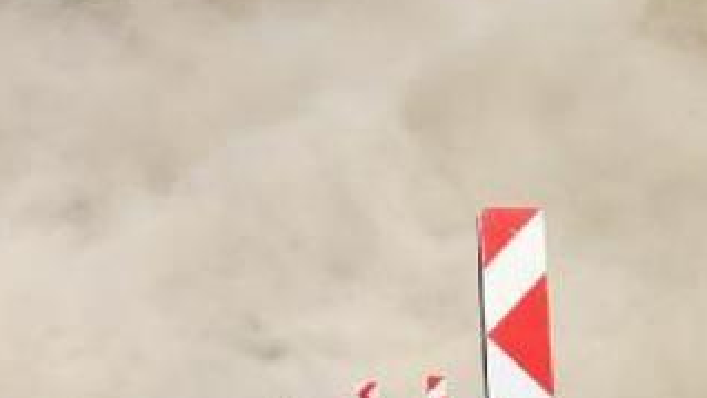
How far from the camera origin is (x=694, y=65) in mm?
73901

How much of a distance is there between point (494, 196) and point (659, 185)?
24.4ft

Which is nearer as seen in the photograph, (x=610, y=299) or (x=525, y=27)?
(x=610, y=299)

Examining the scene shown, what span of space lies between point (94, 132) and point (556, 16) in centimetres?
2406

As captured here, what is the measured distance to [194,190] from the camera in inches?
2762

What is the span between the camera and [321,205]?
6837 centimetres

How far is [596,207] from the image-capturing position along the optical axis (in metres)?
69.3

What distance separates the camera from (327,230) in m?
68.0

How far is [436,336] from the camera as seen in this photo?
215ft

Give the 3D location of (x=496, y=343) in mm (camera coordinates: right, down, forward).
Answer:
(693, 702, 7369)

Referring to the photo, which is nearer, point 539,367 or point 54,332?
point 539,367

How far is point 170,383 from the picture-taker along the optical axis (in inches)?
2567

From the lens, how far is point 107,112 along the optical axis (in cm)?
7740

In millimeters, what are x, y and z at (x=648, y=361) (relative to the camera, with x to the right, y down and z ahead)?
(11889, 6590, 61953)

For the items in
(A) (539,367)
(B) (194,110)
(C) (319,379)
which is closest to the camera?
(A) (539,367)

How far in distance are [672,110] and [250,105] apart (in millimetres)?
21038

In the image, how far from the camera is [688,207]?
68.6 meters

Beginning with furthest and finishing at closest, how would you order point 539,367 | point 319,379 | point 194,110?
point 194,110 > point 319,379 > point 539,367

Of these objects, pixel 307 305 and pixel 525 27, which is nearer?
pixel 307 305

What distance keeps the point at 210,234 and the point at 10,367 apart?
10807 millimetres

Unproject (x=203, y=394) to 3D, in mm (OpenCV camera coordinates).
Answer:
(-6466, 8438, 64598)

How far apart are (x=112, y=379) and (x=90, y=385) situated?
43.8 inches

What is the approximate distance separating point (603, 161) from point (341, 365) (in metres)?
16.2
